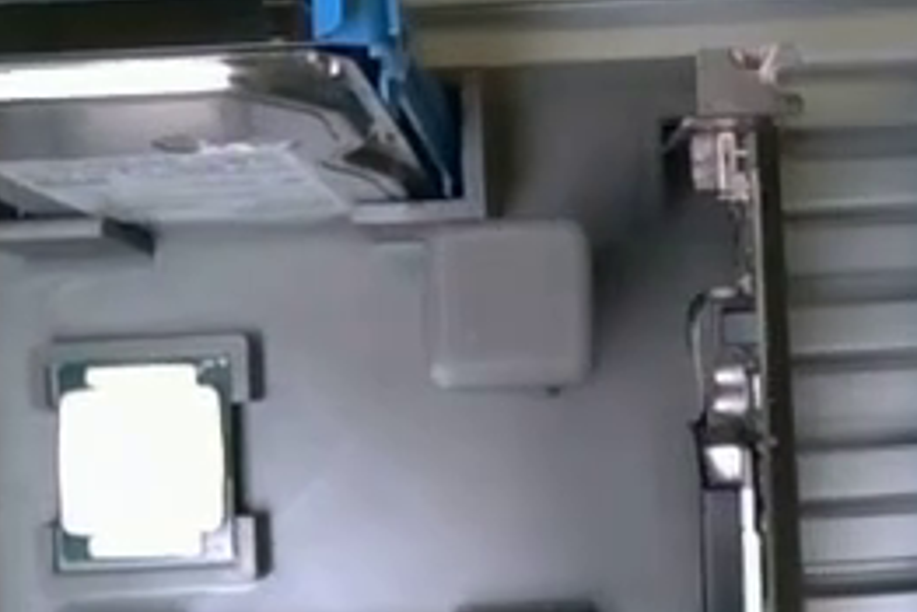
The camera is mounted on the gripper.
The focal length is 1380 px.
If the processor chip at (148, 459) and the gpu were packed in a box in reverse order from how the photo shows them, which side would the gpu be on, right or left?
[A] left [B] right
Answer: A
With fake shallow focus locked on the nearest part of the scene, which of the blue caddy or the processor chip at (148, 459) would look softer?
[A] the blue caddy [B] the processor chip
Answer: B
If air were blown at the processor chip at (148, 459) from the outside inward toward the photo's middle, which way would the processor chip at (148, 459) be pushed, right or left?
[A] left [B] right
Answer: B
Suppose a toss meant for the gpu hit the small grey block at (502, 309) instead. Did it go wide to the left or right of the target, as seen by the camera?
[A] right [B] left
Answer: B
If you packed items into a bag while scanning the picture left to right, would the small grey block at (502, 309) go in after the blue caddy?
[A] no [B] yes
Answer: B
